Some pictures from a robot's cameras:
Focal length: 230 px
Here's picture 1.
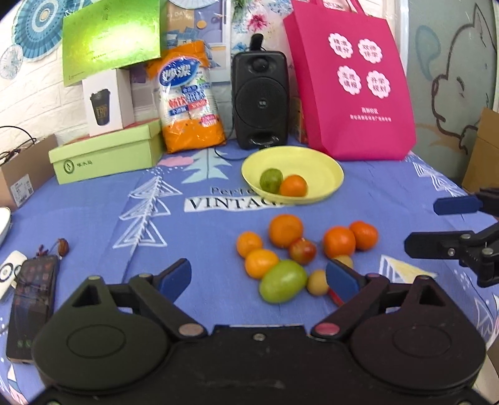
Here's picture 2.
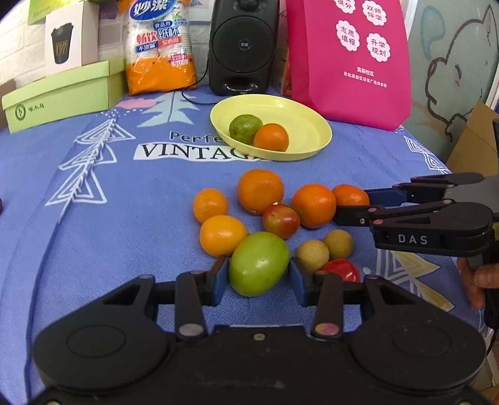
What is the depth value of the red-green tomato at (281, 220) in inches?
The camera sees the red-green tomato at (281, 220) at a depth of 7.3in.
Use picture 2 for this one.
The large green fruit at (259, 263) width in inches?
For the large green fruit at (259, 263), the width is 1.3in.
